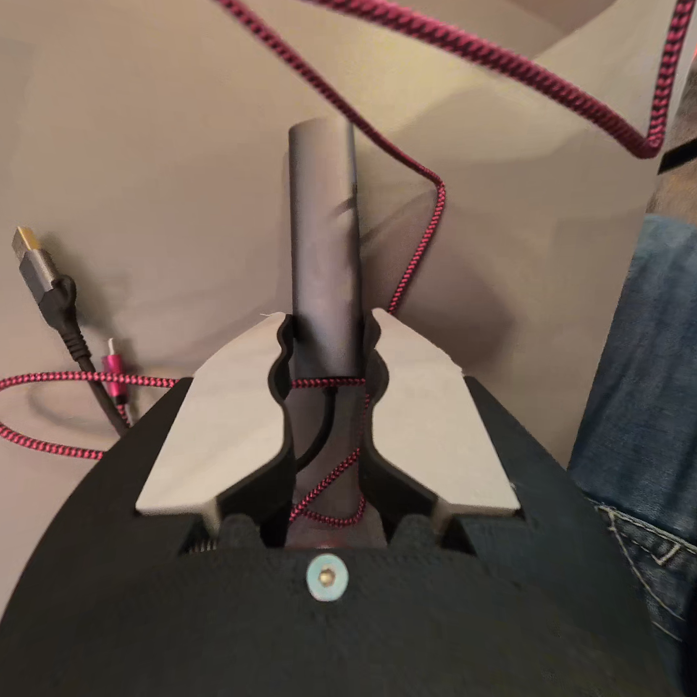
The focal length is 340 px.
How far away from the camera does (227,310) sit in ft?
0.504

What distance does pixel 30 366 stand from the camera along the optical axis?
0.460ft

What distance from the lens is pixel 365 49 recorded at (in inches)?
6.24

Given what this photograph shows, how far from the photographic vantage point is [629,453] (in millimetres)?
221

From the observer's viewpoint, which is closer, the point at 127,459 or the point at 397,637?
the point at 397,637

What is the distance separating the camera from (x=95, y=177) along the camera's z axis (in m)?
0.142

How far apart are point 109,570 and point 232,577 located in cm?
2.1

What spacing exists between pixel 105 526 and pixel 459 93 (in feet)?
0.702

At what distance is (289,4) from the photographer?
0.152 meters

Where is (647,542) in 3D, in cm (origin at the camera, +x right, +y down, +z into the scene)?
(16.6, 10.8, 20.2)

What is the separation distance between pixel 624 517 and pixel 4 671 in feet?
0.883

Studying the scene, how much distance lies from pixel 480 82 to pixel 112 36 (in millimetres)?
171

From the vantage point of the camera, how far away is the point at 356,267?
0.449 ft

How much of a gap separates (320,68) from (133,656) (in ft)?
0.673

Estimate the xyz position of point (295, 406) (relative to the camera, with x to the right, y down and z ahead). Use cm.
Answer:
(-2.6, 2.7, 16.1)

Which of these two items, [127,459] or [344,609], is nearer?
[344,609]

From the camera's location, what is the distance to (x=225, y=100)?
0.490 feet

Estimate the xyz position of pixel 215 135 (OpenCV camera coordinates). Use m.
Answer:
(-0.061, -0.097, 0.149)

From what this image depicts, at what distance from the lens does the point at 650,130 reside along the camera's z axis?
111 millimetres

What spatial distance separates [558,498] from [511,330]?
125mm
